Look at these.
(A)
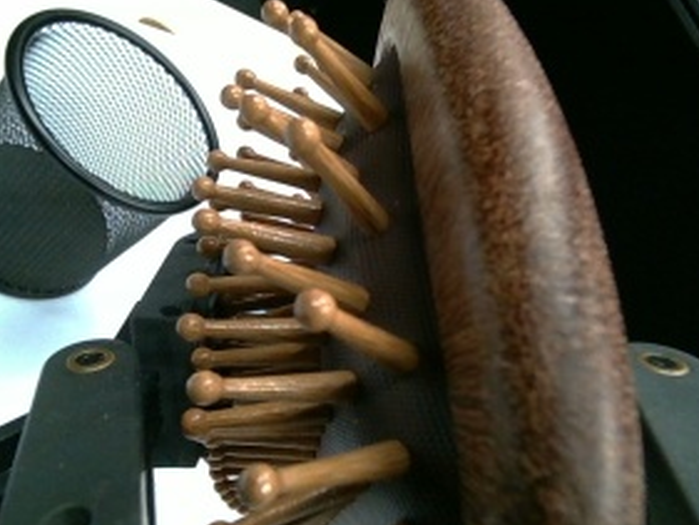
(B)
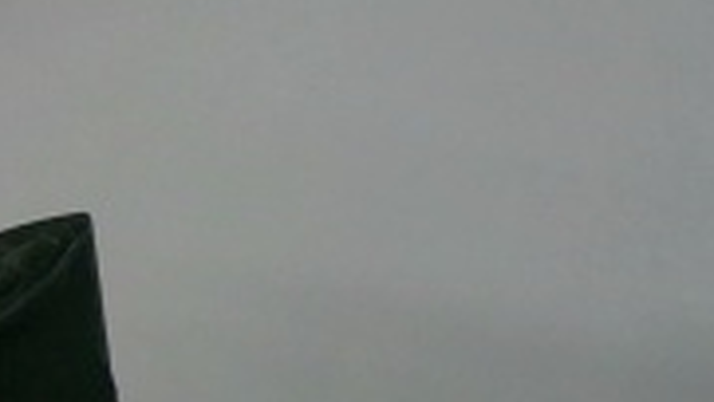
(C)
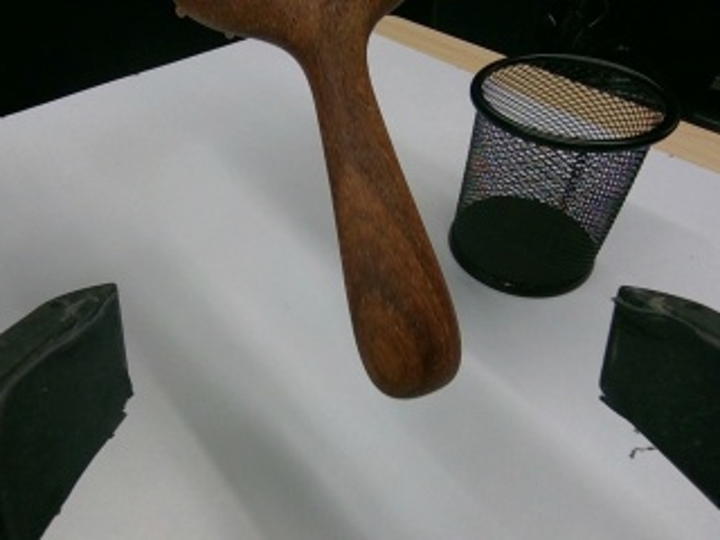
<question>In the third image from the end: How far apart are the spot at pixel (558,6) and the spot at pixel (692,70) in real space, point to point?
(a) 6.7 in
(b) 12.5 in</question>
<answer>(b)</answer>
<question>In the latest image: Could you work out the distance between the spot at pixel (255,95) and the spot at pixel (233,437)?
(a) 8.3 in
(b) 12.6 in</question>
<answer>(b)</answer>
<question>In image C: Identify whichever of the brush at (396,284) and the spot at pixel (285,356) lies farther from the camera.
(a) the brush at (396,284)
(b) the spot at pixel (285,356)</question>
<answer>(b)</answer>
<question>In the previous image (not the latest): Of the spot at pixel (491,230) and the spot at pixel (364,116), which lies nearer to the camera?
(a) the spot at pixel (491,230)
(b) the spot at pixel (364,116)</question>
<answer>(a)</answer>
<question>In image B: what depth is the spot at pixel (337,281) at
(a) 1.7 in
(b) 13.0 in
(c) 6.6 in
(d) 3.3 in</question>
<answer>(c)</answer>
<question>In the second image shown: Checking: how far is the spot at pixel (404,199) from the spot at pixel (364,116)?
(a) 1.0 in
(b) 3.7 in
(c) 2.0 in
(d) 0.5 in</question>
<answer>(a)</answer>
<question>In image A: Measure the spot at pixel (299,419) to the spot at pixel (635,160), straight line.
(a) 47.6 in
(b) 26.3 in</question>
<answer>(a)</answer>
